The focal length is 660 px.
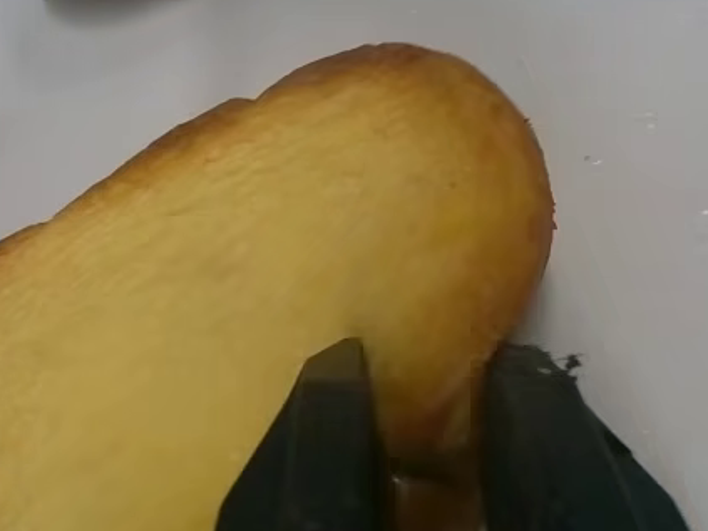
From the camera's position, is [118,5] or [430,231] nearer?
[430,231]

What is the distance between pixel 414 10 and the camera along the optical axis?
175mm

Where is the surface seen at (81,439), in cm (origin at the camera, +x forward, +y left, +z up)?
(10.8, 4.5, -2.9)

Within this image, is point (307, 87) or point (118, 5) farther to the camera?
point (118, 5)

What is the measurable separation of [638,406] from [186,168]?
96 millimetres

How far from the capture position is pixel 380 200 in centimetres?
11.0

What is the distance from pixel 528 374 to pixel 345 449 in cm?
2.8

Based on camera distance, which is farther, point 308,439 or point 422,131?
point 422,131

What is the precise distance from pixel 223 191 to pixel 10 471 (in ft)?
0.20

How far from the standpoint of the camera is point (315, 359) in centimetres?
9.3

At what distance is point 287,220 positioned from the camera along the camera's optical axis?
0.385 feet

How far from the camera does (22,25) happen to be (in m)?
0.27

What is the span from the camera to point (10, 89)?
24.3cm

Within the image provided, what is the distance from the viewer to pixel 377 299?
3.87 inches

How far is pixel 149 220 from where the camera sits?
133mm

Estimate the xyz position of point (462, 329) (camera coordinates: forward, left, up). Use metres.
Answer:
(0.091, -0.015, -0.009)

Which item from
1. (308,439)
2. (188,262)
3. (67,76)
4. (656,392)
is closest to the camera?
(308,439)

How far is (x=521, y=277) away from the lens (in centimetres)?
9.6

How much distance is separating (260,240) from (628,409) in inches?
2.59

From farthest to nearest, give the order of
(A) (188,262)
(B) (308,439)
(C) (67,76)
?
(C) (67,76)
(A) (188,262)
(B) (308,439)

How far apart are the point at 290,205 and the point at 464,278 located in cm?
3.8

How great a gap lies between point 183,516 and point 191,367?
25 mm

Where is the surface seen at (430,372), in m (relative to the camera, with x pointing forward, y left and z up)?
(0.088, -0.010, -0.015)
